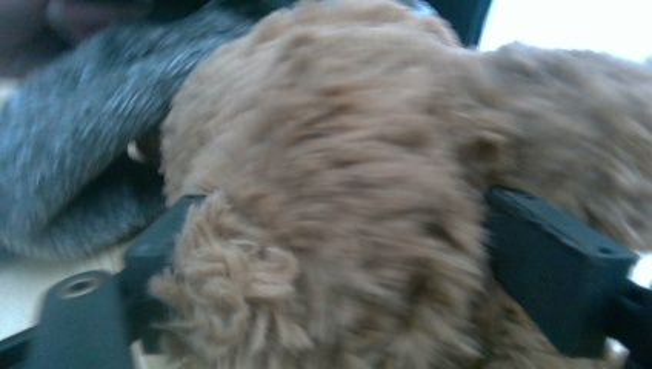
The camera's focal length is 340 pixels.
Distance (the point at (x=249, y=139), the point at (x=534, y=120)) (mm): 69
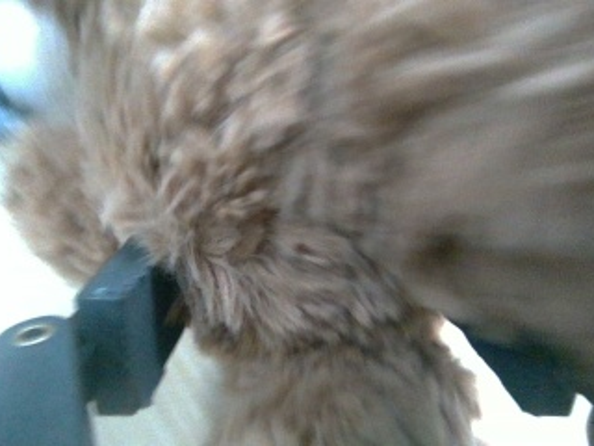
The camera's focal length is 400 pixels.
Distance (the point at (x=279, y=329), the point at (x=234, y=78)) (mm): 52
